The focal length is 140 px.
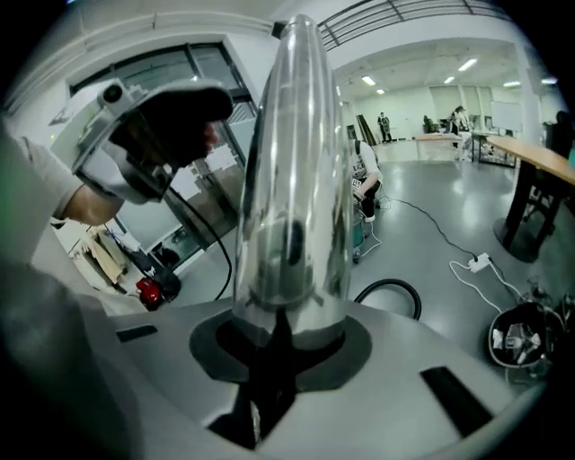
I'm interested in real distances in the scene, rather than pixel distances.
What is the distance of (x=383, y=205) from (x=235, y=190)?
8.726 ft

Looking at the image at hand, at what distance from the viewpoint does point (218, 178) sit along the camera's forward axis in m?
2.494

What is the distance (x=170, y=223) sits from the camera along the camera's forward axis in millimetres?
2053

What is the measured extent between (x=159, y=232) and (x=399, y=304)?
3245 mm

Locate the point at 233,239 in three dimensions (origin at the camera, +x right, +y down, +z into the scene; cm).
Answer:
(-90.7, 26.9, 239.4)

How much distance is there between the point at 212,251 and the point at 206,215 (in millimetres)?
717

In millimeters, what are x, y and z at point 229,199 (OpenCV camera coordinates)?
(-1113, -539, 2712)

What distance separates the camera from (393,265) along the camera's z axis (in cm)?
85.4

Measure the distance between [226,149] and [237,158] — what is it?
0.297 m

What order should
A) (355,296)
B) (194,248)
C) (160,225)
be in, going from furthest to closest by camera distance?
(194,248), (160,225), (355,296)

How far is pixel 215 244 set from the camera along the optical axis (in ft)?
8.262

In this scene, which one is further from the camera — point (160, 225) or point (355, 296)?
point (160, 225)

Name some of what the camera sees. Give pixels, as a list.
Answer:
- tube (293,181)

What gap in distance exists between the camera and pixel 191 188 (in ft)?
7.234

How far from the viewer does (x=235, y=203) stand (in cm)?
281.3

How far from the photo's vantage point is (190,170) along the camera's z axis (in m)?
2.124

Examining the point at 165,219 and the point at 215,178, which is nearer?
the point at 165,219

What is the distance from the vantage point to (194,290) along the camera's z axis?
155.9 centimetres
